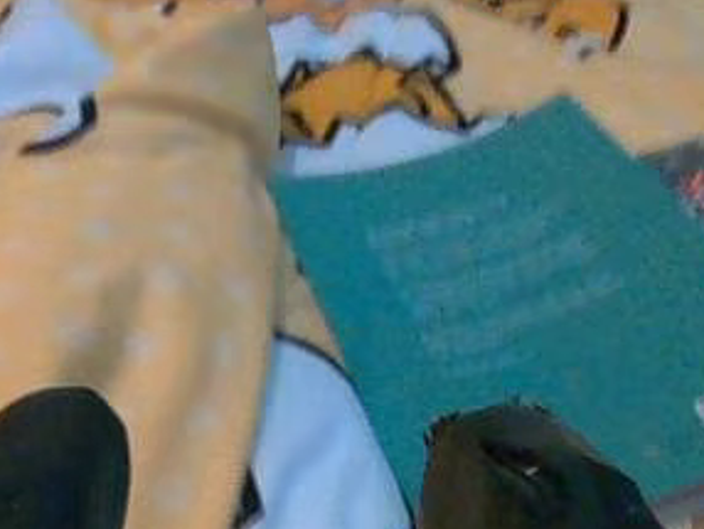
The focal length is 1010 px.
Of the two, pixel x=161, y=131 and pixel x=323, y=394, which one is farther back? -> pixel x=161, y=131
What's the length of the vector from the teal book at x=560, y=306 to pixel x=688, y=382? [inches] No need to be exact. -> 2
Determine whether pixel x=592, y=244 or pixel x=688, y=382 is closer to the camera. -> pixel x=688, y=382
Which of these two is further from the camera: the teal book at x=560, y=306, pixel x=38, y=30? -> pixel x=38, y=30
camera to pixel x=338, y=335 distance pls
[inches] No need to be exact. -> 14
